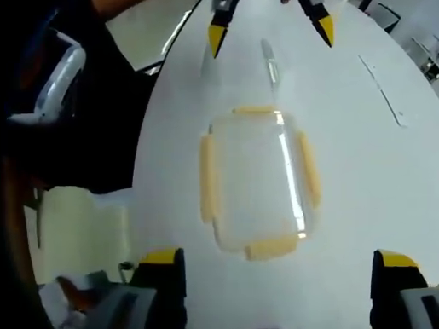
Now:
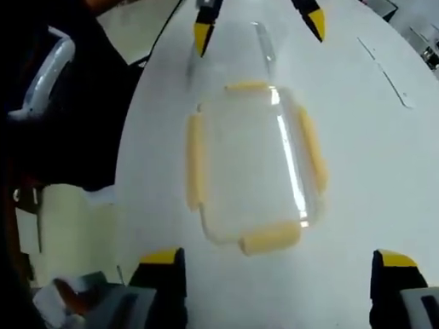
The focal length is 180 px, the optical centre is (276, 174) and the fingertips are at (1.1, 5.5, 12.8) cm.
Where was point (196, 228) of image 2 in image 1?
[209, 238]
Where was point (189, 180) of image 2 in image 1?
[203, 195]
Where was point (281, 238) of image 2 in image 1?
[281, 246]
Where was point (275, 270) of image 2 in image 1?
[275, 273]
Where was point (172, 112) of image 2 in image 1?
[186, 129]
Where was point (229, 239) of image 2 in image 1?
[237, 248]
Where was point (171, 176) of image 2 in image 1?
[186, 191]
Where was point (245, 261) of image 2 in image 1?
[247, 265]
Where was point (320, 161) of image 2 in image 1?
[315, 181]
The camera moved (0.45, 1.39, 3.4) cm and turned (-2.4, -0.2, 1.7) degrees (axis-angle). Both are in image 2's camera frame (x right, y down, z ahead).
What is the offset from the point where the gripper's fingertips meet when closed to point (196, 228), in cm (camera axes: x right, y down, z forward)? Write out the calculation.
In image 1: (209, 238)
Lens distortion: too large to triangulate
Depth ~ 17.7 cm
Right of the camera ~ -8.7 cm
Down from the camera ~ 6.0 cm
Offset = (right, down, depth) - fingertips = (-8.7, 6.0, 17.7) - (1.1, 5.5, 12.8) = (-9.8, 0.5, 4.9) cm
Would the fingertips close on that exact spot? no
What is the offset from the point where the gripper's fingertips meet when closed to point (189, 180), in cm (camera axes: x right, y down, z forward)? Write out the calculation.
In image 1: (203, 195)
Lens distortion: too large to triangulate
Depth ~ 19.0 cm
Right of the camera ~ -9.9 cm
Down from the camera ~ 0.7 cm
Offset = (right, down, depth) - fingertips = (-9.9, 0.7, 19.0) - (1.1, 5.5, 12.8) = (-11.0, -4.8, 6.2) cm
Would the fingertips close on that exact spot? no
